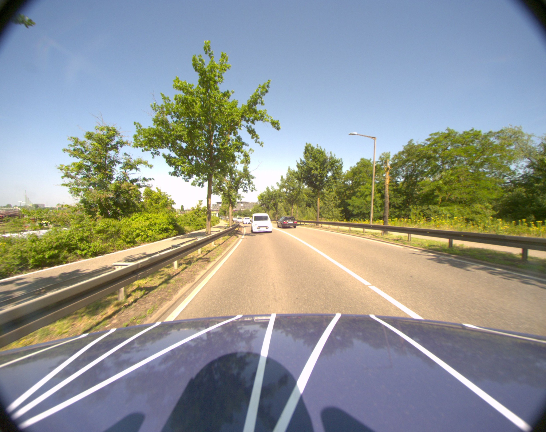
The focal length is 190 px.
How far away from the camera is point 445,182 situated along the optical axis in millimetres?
20974

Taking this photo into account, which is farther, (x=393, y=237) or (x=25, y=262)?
(x=393, y=237)

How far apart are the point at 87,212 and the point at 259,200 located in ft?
162

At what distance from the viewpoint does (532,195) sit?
17.4 meters

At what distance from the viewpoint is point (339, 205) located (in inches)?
1611

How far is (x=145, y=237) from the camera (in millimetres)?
10139

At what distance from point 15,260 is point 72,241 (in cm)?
148

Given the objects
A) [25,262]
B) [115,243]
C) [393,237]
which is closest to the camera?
[25,262]

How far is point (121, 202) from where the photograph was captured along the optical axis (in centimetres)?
1166

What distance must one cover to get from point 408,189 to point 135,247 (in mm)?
29696

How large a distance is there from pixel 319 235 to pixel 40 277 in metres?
13.3

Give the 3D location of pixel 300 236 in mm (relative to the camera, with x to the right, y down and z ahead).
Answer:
(2001, 1379, 14816)

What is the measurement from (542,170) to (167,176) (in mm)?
30229

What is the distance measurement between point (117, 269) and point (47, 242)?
2173 mm

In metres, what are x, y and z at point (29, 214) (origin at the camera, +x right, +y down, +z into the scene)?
(-11.53, -0.17, 9.03)

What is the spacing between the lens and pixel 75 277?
5047 mm

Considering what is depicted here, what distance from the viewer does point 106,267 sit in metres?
5.99

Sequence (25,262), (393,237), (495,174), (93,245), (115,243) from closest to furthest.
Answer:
(25,262) < (93,245) < (115,243) < (393,237) < (495,174)

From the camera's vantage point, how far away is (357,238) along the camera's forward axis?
12118 millimetres

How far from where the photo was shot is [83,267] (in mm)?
5931

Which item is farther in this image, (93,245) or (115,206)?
(115,206)

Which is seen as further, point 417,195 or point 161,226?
point 417,195

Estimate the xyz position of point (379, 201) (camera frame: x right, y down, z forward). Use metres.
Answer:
(15.39, -2.35, 28.01)
